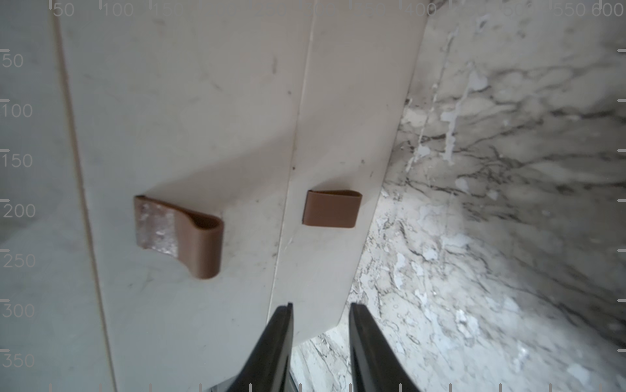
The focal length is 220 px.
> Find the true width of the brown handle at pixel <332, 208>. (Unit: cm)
2.2
